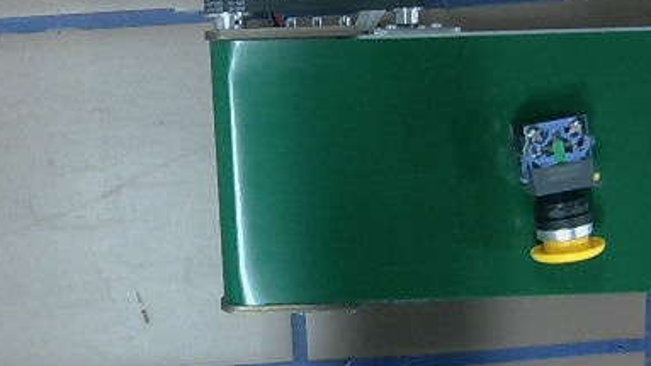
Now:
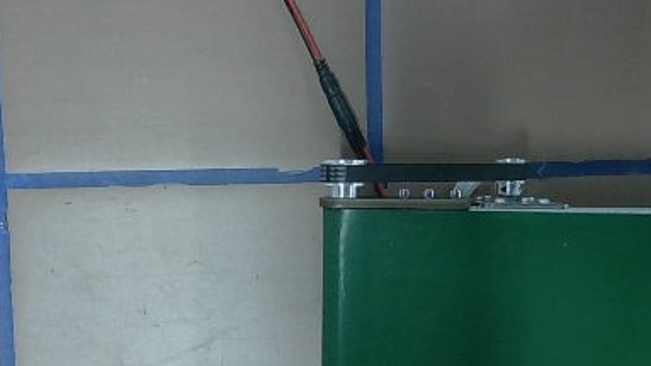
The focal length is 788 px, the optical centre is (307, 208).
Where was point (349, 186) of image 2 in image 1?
[233, 16]
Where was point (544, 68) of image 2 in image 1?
out of view
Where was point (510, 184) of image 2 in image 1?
[407, 12]
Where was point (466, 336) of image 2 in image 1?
[360, 166]
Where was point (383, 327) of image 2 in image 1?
[276, 161]
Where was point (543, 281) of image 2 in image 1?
[435, 108]
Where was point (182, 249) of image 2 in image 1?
[83, 96]
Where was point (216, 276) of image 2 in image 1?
[120, 123]
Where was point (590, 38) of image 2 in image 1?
out of view
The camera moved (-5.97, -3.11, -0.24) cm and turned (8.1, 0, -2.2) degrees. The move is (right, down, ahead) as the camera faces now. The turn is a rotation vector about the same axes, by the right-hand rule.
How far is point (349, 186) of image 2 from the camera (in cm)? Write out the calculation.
Same point in image 1: (233, 16)
Lens distortion: small
With the camera's turn undone = (233, 16) rotated by (-8.1, 0, 2.2) degrees = (240, 128)
Disparity in x = 240 - 349 = -109 px
Pixels from centre = 240 - 307 = -67 px
Depth = (focal length * move right - pixels from centre * move ahead) / disparity = (788 * (-5.97) - (-67) * (-0.24)) / (-109) = (-4704.36 - 16.08) / (-109) = -4720.44 / (-109) = 43.3 cm
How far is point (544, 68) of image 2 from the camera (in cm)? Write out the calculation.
Same point in image 1: out of view, so can't triangulate
Estimated depth ~ 49.9 cm
